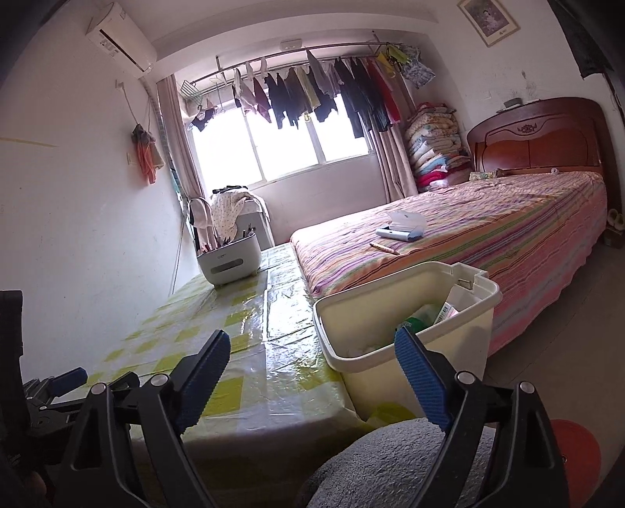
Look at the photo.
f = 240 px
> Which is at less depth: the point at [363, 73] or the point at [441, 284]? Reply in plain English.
The point at [441, 284], I think.
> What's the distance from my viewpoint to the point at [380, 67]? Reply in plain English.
The depth is 2.083 m.
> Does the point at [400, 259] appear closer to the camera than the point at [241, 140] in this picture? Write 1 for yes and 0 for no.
1
